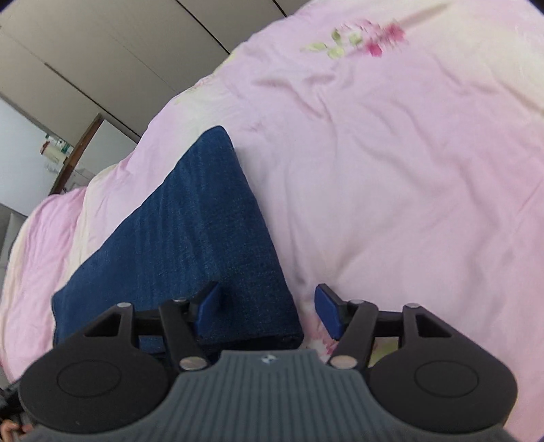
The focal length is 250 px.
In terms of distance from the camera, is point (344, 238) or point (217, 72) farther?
point (217, 72)

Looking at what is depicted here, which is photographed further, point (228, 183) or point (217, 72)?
point (217, 72)

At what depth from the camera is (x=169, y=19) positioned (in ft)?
3.36

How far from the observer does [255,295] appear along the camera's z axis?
0.13 metres

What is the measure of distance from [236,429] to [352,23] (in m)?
0.40

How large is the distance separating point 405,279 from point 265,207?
121mm

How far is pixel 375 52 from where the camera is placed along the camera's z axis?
22.1cm

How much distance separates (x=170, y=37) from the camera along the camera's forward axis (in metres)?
1.11

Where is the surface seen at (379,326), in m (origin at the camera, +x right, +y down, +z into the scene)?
(0.040, 0.039, 0.082)

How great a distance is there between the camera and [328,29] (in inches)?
10.98

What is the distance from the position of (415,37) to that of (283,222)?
26.1 centimetres

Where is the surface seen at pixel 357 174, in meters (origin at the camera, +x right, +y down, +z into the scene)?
(0.061, -0.033, 0.172)

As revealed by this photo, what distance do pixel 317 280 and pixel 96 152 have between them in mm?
1478

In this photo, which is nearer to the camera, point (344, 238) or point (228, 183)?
point (344, 238)

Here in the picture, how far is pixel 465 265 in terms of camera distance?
4.16 inches

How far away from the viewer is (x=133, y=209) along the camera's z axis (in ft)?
1.19

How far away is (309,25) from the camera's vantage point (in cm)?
30.9
